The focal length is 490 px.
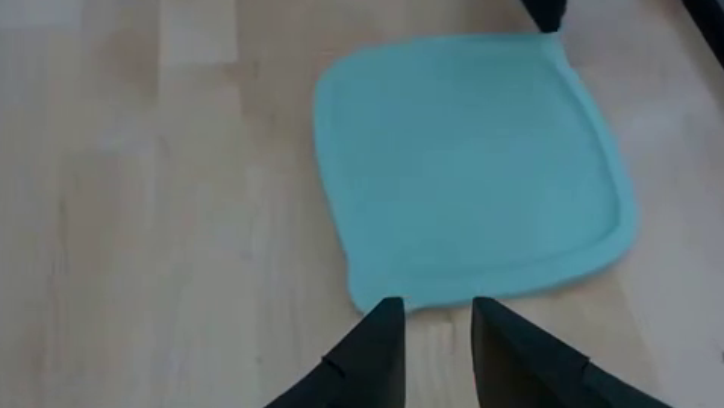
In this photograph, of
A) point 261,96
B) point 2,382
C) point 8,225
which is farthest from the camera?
point 261,96

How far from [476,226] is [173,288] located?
0.142 metres

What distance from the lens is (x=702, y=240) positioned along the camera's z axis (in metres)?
0.240

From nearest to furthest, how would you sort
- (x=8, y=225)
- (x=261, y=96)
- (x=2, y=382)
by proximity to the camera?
(x=2, y=382) → (x=8, y=225) → (x=261, y=96)

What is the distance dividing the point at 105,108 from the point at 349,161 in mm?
130

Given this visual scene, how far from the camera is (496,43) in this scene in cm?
29.2

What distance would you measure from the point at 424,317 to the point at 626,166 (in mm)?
144

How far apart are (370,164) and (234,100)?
8.3cm

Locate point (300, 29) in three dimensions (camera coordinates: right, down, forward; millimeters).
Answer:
(-36, -103, 300)

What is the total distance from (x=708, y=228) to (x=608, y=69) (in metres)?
0.112

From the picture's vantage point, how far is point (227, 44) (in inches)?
11.51

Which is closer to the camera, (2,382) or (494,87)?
(2,382)

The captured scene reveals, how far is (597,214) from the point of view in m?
0.243

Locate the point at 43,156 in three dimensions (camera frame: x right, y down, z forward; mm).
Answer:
(-155, -23, 251)

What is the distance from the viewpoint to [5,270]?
0.222 meters

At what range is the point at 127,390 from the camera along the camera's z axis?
199 millimetres

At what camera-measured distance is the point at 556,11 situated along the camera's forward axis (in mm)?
272

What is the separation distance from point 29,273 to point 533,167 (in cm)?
24.1

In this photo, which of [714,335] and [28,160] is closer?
[714,335]

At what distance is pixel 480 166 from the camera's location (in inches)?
9.84

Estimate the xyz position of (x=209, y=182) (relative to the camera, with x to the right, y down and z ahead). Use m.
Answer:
(-0.074, -0.010, 0.247)

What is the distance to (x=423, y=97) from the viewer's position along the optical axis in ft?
0.891

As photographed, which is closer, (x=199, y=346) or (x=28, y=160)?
(x=199, y=346)
